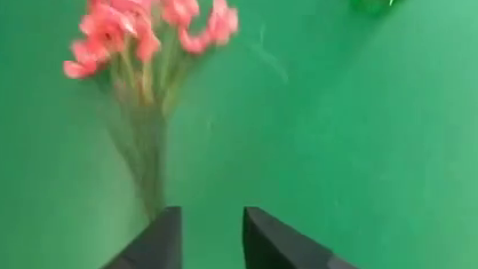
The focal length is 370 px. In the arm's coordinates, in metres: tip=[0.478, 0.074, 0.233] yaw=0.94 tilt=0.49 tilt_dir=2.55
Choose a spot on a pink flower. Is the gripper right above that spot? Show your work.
Pink flower: pixel (181, 9)
Where the gripper would land: (203, 217)
Offset right in the image ≈ -0.019 m
Offset up in the image ≈ 0.195 m
Image right, in the arm's axes = (cos(yaw), sin(yaw)) = (cos(0.94), sin(0.94)) = (0.590, 0.808)
Image up, in the arm's axes = (-sin(yaw), cos(yaw)) = (-0.808, 0.590)
Move = offset right × image right + offset up × image up = -0.019 × (0.590, 0.808) + 0.195 × (-0.808, 0.590) = (-0.169, 0.100) m
New position = tip + move = (0.478, 0.074) + (-0.169, 0.100) = (0.309, 0.174) m
Distance to move = √((-0.169)² + 0.100²) = 0.196 m
Lined up (within 0.02 m)? 0.196 ≥ 0.02, so no
